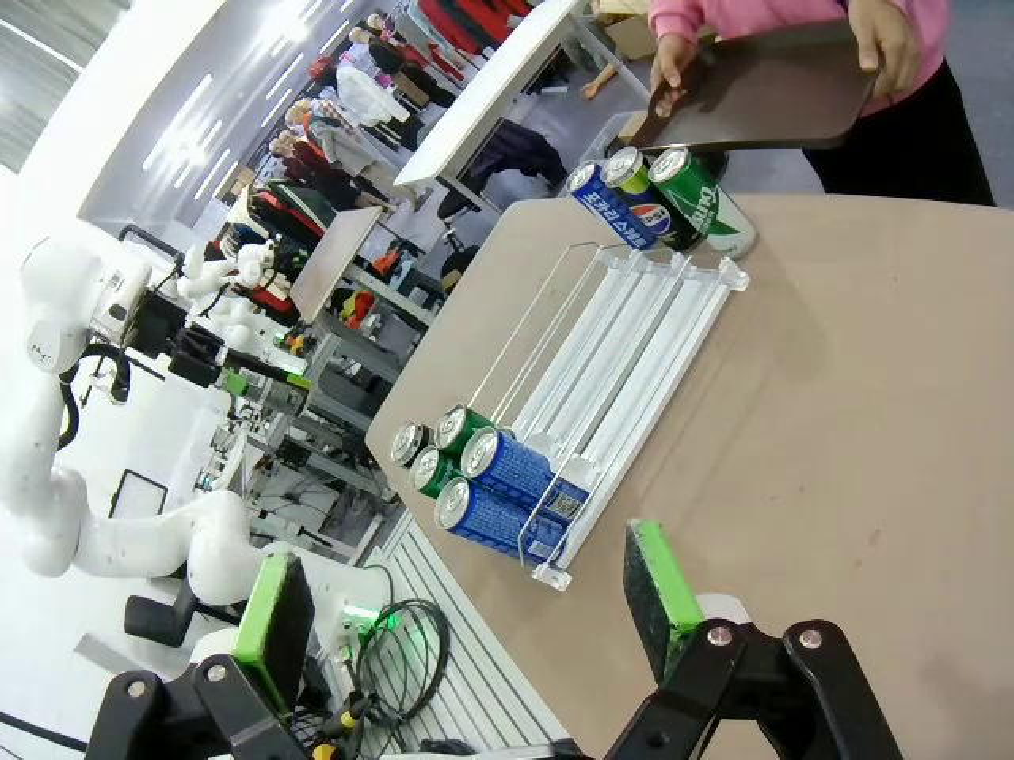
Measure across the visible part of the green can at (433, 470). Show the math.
Actual size ≈ 4.7 cm
Endpoints: (416, 488), (447, 457)
Size in pixels = √((447 − 416)² + (488 − 457)²) = 44 px
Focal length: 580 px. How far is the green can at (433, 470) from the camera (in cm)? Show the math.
Depth = focal length × actual size ÷ size in pixels = 580 × 4.7 ÷ 44 = 62.0 cm
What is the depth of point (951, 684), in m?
0.252
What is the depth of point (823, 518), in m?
0.390
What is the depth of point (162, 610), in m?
2.732
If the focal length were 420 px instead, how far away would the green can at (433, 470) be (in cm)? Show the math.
Depth = focal length × actual size ÷ size in pixels = 420 × 4.7 ÷ 44 = 44.9 cm
